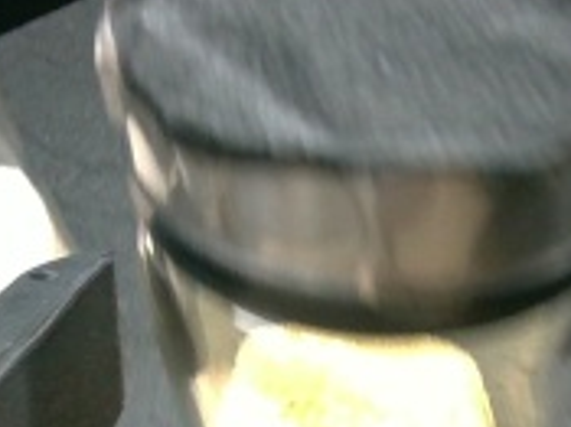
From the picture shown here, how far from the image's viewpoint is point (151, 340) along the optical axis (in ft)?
1.523

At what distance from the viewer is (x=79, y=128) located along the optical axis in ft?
2.229

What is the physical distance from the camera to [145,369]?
1.467 feet

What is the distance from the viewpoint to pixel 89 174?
0.621 metres

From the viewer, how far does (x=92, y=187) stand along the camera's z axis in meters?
0.603
